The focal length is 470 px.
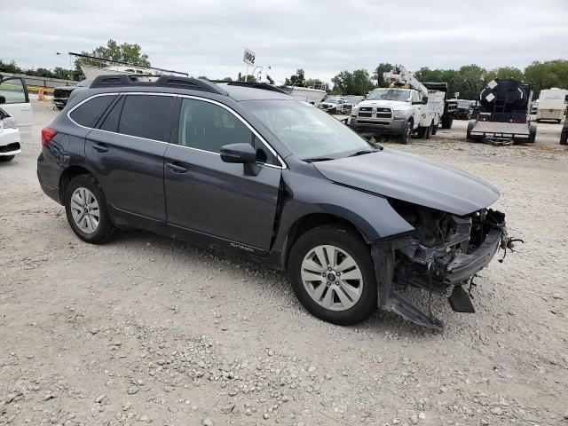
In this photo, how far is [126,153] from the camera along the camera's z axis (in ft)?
14.6

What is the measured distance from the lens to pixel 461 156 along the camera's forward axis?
14273mm

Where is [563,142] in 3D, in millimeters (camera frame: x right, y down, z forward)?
(11112, -2809, 18562)

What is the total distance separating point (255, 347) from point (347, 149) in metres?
1.98

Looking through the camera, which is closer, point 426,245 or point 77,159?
point 426,245

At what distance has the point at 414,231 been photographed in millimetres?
3318

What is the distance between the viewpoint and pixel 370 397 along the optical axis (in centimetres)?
279

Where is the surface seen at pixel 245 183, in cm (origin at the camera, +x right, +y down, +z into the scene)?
(-31, -24, 374)

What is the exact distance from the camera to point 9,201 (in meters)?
6.59

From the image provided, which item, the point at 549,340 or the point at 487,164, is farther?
the point at 487,164

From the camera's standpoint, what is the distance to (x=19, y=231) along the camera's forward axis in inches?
212

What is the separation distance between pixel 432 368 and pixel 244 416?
129cm

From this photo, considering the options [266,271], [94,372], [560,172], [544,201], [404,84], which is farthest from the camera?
[404,84]

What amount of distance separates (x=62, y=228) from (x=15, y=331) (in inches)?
92.7

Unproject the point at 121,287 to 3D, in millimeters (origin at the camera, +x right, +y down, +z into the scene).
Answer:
(-1418, 653, 4059)

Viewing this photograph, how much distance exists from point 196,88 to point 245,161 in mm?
1116

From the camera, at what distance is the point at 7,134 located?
29.7 ft

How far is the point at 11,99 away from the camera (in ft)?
34.9

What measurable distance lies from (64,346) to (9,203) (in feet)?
13.7

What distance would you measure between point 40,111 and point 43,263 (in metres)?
22.1

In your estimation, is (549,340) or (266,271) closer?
(549,340)

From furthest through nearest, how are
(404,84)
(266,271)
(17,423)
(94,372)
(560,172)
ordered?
(404,84) → (560,172) → (266,271) → (94,372) → (17,423)

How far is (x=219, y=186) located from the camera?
3871 millimetres
